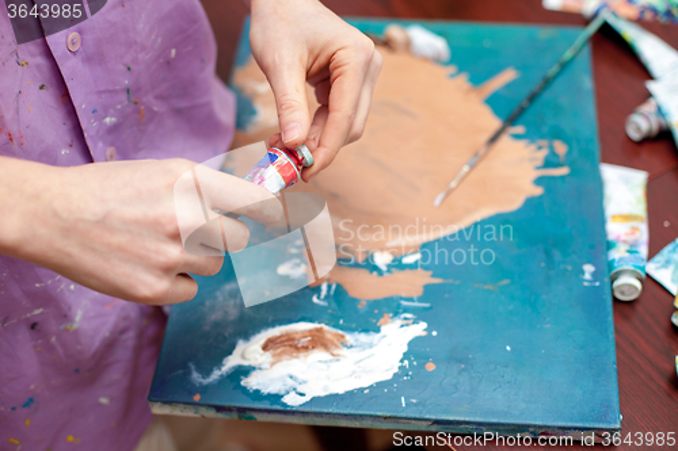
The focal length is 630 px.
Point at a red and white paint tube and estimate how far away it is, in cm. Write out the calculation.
Pixel: (277, 171)
Opposite edges: (216, 211), (309, 151)
Span in pixels = √((309 - 216)² + (211 - 151)²) = 111 px
Actual span ≈ 7.3 cm
Distance = focal length · actual span / span in pixels = 630 · 7.3 / 111 = 41.4 cm
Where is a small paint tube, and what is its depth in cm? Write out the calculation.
Pixel: (625, 228)
Opposite edges: (623, 167), (629, 299)
Span in pixels = √((629 - 623)² + (299 - 167)²) = 132 px
Actual span ≈ 10.5 cm
Distance = focal length · actual span / span in pixels = 630 · 10.5 / 132 = 50.1 cm
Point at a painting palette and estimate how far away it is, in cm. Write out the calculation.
Pixel: (463, 320)
Opposite edges: (153, 409), (601, 190)
Span in pixels = √((601 - 153)² + (409 - 190)²) = 499 px
Actual span ≈ 36.1 cm
Distance = focal length · actual span / span in pixels = 630 · 36.1 / 499 = 45.6 cm
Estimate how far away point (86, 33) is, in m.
0.424
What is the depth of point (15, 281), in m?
0.418
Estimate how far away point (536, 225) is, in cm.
49.6
